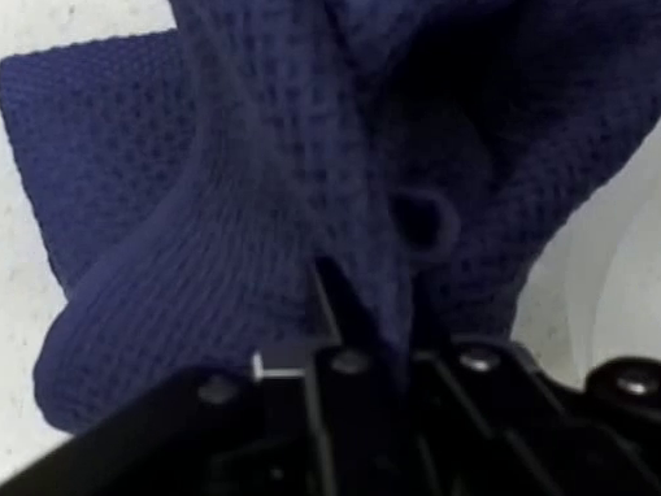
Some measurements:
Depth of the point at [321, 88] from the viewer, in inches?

Roughly 5.4 in from the viewpoint.

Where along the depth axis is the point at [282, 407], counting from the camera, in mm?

The camera is 128 mm from the point at [282, 407].

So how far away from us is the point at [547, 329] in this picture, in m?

I'd say 0.420 m.

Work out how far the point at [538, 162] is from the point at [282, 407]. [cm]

About 7.1 cm apart.

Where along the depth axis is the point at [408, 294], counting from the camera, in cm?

About 14.9 cm from the camera.

